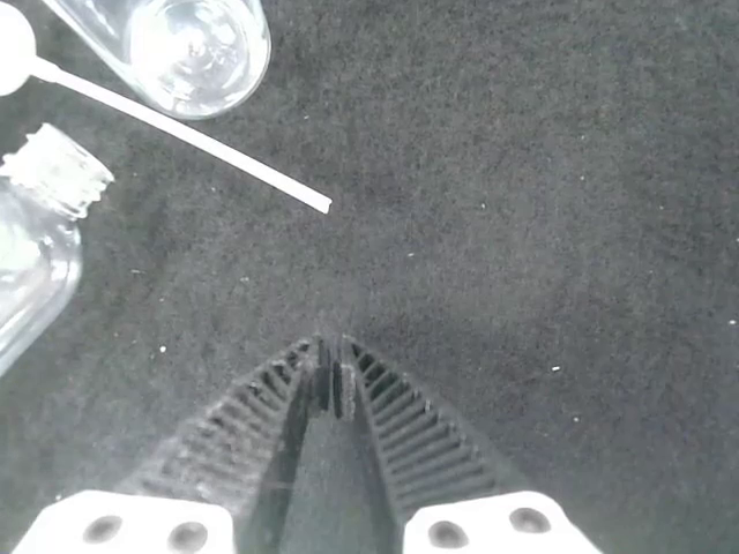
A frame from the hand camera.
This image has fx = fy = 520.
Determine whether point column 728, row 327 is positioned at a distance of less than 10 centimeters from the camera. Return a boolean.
False
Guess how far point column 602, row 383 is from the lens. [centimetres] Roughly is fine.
14
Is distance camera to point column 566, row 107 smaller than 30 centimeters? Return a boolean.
True
